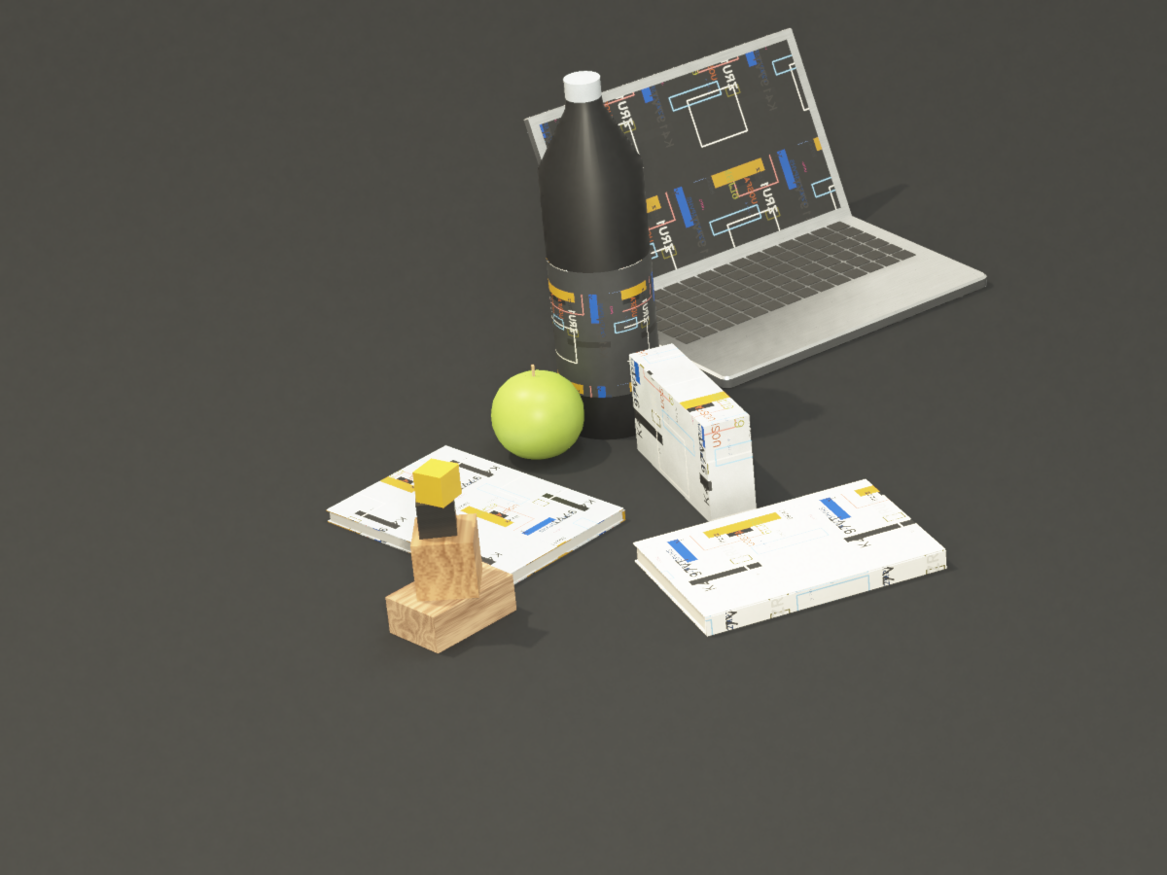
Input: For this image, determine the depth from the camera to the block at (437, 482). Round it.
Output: 10 ft
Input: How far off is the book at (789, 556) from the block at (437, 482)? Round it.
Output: 1 ft
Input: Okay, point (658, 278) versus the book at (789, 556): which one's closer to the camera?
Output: the book at (789, 556)
